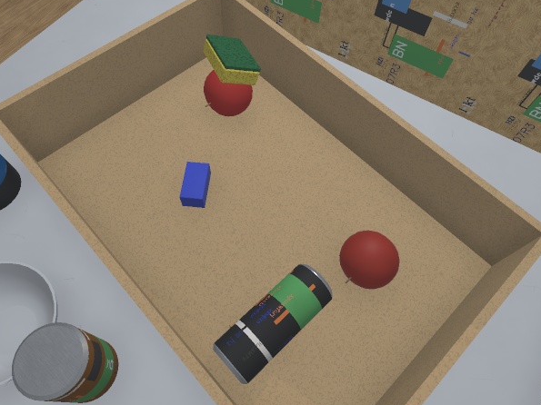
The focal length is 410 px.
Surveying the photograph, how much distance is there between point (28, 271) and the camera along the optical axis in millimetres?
515

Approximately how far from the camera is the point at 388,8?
0.705 m

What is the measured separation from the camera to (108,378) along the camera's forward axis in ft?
1.553

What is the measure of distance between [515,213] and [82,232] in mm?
503

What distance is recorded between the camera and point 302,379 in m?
0.504

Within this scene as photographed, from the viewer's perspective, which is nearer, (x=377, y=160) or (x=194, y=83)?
(x=377, y=160)

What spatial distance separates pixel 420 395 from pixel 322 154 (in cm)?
37.7

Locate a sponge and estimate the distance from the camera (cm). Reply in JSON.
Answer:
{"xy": [231, 60], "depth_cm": 58.5}

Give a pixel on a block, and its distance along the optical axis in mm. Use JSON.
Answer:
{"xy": [195, 184], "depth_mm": 592}

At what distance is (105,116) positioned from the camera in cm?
66.9

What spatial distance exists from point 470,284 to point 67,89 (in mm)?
627

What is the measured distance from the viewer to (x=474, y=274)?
573 mm

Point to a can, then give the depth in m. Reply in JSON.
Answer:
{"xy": [64, 365], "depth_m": 0.403}

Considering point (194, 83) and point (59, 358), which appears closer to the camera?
point (59, 358)

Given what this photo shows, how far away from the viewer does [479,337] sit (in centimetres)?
53.7

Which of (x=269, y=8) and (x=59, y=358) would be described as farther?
(x=269, y=8)

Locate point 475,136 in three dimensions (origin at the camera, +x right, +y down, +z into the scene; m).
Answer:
(0.343, -0.110, 0.687)

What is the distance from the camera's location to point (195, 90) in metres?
0.709

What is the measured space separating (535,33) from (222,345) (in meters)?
0.622

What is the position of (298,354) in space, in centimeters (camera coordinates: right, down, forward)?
(3.6, 19.2, 51.7)
